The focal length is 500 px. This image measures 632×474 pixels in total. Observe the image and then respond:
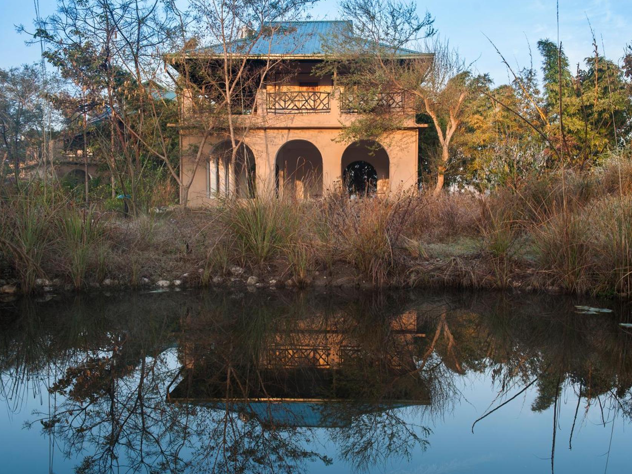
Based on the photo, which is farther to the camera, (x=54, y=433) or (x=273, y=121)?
(x=273, y=121)

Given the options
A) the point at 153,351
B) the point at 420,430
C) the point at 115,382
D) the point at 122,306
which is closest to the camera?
the point at 420,430

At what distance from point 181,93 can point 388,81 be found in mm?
5960

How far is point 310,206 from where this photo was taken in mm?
6641

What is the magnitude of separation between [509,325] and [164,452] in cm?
292

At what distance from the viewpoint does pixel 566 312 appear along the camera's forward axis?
4.35 m

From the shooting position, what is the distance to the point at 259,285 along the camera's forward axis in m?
5.93

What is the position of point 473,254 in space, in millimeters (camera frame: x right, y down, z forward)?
(1852, 210, 5857)

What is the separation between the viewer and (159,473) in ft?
6.71

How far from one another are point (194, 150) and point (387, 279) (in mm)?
10907

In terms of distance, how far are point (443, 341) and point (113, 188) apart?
7.38 m

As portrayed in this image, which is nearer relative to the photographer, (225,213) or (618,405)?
(618,405)

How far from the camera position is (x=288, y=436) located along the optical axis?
2.32 meters

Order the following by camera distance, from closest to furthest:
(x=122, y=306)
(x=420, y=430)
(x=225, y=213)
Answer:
1. (x=420, y=430)
2. (x=122, y=306)
3. (x=225, y=213)

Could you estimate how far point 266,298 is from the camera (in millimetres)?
5325

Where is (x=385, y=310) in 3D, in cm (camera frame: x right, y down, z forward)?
(66, 70, 474)

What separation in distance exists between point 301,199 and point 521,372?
4.13 metres

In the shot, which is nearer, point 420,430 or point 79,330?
point 420,430

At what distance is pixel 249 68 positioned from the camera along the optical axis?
15.4 m

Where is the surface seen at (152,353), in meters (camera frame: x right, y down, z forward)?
(-1.12, 0.81, 3.51)

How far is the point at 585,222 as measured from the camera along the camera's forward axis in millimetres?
5170

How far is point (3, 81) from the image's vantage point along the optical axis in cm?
2111

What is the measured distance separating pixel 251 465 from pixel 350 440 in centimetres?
47
